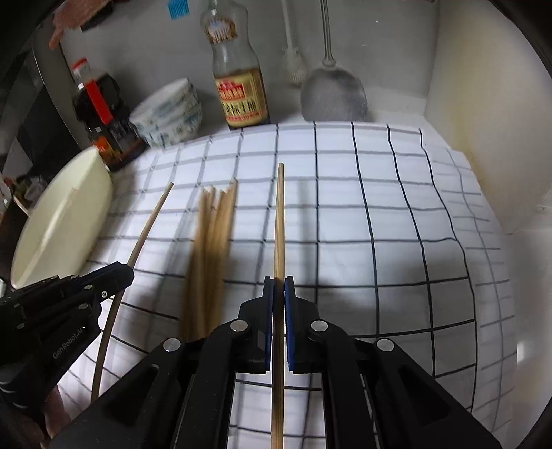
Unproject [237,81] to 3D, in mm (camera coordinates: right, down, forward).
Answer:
(-51, -196, 215)

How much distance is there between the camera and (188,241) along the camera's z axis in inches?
7.76

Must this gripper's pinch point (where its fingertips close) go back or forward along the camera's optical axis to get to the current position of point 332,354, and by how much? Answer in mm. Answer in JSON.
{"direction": "back", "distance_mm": 68}

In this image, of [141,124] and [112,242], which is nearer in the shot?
[112,242]

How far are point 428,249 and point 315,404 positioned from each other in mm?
153

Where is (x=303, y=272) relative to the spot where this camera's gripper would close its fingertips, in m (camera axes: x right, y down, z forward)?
(0.019, -0.008, 0.035)

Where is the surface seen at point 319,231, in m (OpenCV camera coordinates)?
(0.036, -0.004, 0.182)

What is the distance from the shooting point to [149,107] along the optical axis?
26.0 centimetres

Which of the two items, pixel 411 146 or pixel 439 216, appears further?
pixel 411 146

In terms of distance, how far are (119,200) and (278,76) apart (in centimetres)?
32.2

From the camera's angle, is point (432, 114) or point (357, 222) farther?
point (432, 114)

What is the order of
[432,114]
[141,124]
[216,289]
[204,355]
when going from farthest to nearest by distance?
[432,114] → [141,124] → [216,289] → [204,355]

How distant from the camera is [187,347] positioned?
0.067 meters

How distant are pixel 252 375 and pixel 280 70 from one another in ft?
1.278

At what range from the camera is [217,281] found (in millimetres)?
168

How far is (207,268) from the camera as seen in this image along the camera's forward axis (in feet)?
0.578

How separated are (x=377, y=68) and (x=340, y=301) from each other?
14.31 inches

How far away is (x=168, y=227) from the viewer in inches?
8.36

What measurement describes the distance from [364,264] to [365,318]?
0.044 meters

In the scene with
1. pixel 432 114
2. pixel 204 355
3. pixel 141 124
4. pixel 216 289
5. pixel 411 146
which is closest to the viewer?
pixel 204 355

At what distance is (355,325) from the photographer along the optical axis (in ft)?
0.444

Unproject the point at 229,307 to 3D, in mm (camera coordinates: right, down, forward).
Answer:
(-37, 55, 156)

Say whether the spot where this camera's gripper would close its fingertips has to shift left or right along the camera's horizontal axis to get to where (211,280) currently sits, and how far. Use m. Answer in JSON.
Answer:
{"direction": "left", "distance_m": 0.056}

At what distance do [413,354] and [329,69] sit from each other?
1.070 ft

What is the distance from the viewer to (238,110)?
252 mm

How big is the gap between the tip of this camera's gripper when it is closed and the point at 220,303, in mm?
57

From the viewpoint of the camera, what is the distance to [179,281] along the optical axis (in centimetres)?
17.4
